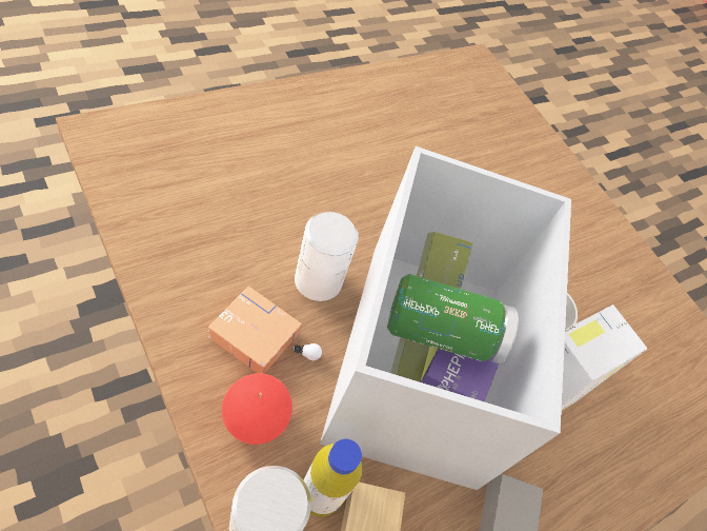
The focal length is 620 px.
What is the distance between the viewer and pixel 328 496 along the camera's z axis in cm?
62.0

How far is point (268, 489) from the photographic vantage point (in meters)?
0.597

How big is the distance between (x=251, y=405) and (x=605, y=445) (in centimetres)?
47.5

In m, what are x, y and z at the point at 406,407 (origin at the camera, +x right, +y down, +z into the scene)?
(0.052, 0.137, 0.597)

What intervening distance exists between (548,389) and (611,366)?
0.380ft

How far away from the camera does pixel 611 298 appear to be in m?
0.948

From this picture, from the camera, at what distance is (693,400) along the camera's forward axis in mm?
874

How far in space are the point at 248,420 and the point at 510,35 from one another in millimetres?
2127

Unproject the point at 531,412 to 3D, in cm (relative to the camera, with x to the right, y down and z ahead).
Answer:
(18.4, 15.2, 62.7)

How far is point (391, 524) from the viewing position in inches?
26.42

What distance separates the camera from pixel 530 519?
2.257 ft

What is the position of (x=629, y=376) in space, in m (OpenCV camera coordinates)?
(0.402, 0.162, 0.876)

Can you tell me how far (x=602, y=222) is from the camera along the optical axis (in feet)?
3.392

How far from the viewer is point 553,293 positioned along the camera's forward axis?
2.202ft

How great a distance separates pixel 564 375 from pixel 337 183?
45.6 centimetres

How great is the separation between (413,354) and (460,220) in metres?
0.199

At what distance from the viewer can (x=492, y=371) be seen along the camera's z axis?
69.9 cm
